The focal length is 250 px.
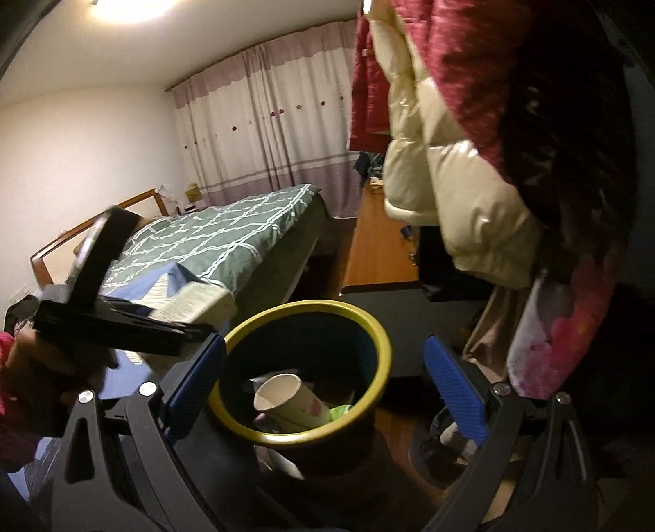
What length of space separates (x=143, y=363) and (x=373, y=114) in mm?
644

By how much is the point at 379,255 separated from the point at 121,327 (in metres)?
0.703

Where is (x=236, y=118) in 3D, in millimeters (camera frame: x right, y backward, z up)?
(-1129, -2658, 1918)

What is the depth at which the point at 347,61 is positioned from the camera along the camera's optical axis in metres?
2.130

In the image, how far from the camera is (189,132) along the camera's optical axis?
281.7 centimetres

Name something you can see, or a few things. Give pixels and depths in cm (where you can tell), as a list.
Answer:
- paper cup (286,395): 28.5 cm
- green-quilted bed (229,237)

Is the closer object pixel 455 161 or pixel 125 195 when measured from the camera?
pixel 455 161

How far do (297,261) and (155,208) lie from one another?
2.393 meters

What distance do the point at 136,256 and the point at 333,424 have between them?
193.7 centimetres

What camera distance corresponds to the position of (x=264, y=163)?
9.519 feet

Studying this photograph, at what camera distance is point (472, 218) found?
17.9 centimetres

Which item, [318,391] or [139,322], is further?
[318,391]

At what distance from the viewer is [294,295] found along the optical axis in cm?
183.2

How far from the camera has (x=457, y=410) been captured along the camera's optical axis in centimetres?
7.4

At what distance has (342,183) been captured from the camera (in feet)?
9.268

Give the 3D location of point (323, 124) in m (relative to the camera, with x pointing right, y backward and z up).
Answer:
(-0.014, -2.562, 1.658)

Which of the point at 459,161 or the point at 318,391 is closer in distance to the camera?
the point at 459,161

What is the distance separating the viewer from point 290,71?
227.8cm
